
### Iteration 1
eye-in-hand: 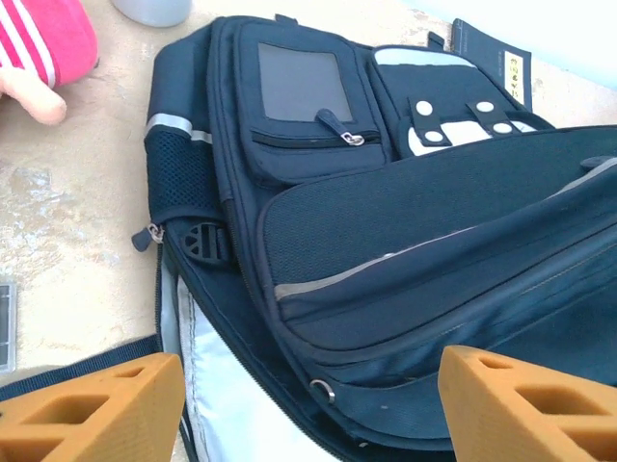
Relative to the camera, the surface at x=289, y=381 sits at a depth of 209 mm.

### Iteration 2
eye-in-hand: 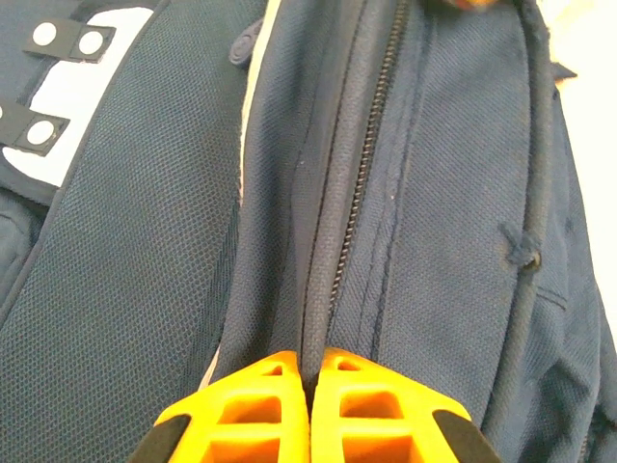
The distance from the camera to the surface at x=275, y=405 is 71 mm.
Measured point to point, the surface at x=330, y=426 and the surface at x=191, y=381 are 72 mm apart.
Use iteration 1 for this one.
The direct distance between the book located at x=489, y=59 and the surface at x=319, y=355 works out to 527 mm.
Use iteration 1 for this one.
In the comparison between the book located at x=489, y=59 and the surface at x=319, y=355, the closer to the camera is the surface at x=319, y=355.
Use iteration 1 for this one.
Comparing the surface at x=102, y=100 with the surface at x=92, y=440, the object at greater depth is the surface at x=102, y=100.
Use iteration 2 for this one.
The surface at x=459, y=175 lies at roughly 121 mm from the camera.
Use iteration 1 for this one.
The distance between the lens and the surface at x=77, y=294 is 259 mm.
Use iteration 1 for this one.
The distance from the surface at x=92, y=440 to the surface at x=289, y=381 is 161 mm.
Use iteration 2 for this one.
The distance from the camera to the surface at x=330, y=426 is 60 mm.
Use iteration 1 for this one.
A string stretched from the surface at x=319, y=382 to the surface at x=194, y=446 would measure 106 mm.
